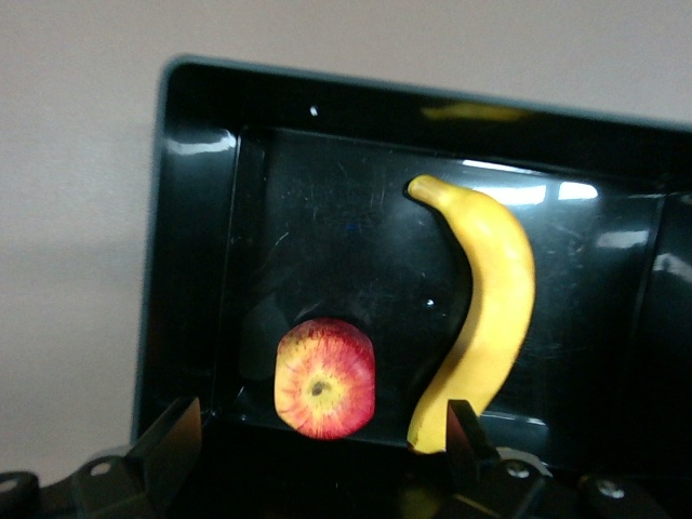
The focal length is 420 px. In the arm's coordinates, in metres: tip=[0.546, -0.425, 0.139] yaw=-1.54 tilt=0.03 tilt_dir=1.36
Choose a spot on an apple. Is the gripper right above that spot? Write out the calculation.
Apple: pixel (325, 356)
Where the gripper would land: (335, 359)
Error right in the picture: about -0.006 m
Error up in the picture: about 0.002 m
Picture right, in the arm's axes = (cos(yaw), sin(yaw)) = (cos(-1.54), sin(-1.54)) = (0.031, -1.000)
Picture up, in the arm's axes = (-sin(yaw), cos(yaw)) = (1.000, 0.031)
Move = error right * picture right + error up * picture up = -0.006 * (0.031, -1.000) + 0.002 * (1.000, 0.031) = (0.002, 0.006) m
New position = tip + move = (0.546, -0.425) + (0.002, 0.006) = (0.548, -0.419) m
Length of the move = sqrt(0.002^2 + 0.006^2) = 0.006 m
Lined up (within 0.02 m)? 0.006 < 0.02, so yes
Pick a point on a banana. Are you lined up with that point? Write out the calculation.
Banana: pixel (471, 373)
Where the gripper would land: (335, 359)
Error right in the picture: about 0.085 m
Error up in the picture: about -0.019 m
Picture right, in the arm's axes = (cos(yaw), sin(yaw)) = (cos(-1.54), sin(-1.54)) = (0.031, -1.000)
Picture up, in the arm's axes = (-sin(yaw), cos(yaw)) = (1.000, 0.031)
Move = error right * picture right + error up * picture up = 0.085 * (0.031, -1.000) + (-0.019) * (1.000, 0.031) = (-0.016, -0.086) m
New position = tip + move = (0.546, -0.425) + (-0.016, -0.086) = (0.530, -0.511) m
Length of the move = sqrt((-0.016)^2 + (-0.086)^2) = 0.087 m
Lined up (within 0.02 m)? 0.087 >= 0.02, so no
